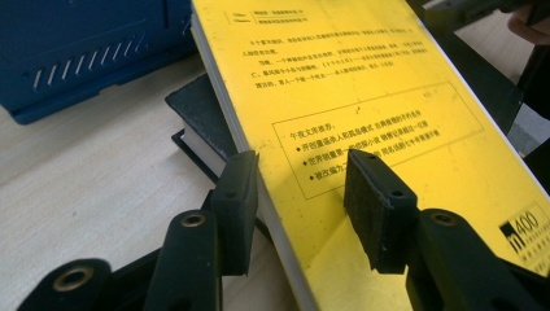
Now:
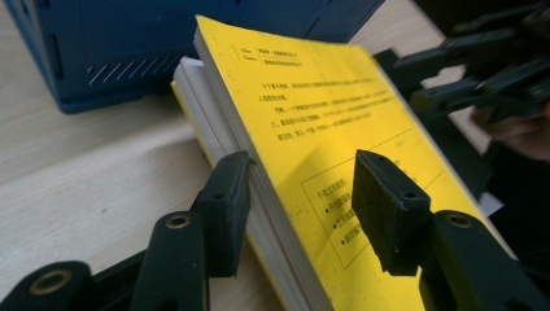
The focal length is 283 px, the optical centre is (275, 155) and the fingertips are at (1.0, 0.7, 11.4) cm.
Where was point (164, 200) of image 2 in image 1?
[134, 194]
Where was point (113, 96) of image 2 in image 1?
[66, 98]
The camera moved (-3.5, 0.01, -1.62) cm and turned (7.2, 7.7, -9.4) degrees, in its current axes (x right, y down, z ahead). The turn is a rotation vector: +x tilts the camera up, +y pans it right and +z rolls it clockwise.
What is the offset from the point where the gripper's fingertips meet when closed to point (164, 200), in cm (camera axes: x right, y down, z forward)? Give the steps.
In image 1: (134, 194)
Lens distortion: small
Corrected for the turn = (134, 194) rotated by (-7.2, -7.7, 9.4) degrees = (71, 206)
Disparity in x = 71 - 164 = -93 px
Pixels from centre = 71 - 275 = -204 px
Depth = (focal length * move right - pixels from centre * move ahead) / disparity = (283 * (-3.5) - (-204) * (-1.62)) / (-93) = (-990.5 - 330.48) / (-93) = -1320.98 / (-93) = 14.2 cm
Right of the camera = (x - centre x) * depth / focal length = (164 - 275) * 14.2 / 283 = -5.6 cm
Down from the camera = (y - centre y) * depth / focal length = (200 - 155) * 14.2 / 283 = 2.3 cm
Offset = (right, down, depth) - fingertips = (-5.6, 2.3, 14.2) - (1.0, 0.7, 11.4) = (-6.6, 1.6, 2.8) cm
Between the fingers? no
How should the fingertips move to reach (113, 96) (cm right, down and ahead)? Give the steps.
In image 1: (66, 98)
Lens distortion: small
Corrected for the turn = (66, 98) rotated by (-7.2, -7.7, 9.4) degrees = (18, 90)
Disparity in x = 18 - 113 = -95 px
Pixels from centre = 18 - 275 = -257 px
Depth = (focal length * move right - pixels from centre * move ahead) / disparity = (283 * (-3.5) - (-257) * (-1.62)) / (-95) = (-990.5 - 416.34) / (-95) = -1406.84 / (-95) = 14.8 cm
Right of the camera = (x - centre x) * depth / focal length = (113 - 275) * 14.8 / 283 = -8.5 cm
Down from the camera = (y - centre y) * depth / focal length = (96 - 155) * 14.8 / 283 = -3.1 cm
Offset = (right, down, depth) - fingertips = (-8.5, -3.1, 14.8) - (1.0, 0.7, 11.4) = (-9.5, -3.8, 3.4) cm
Between the fingers? no
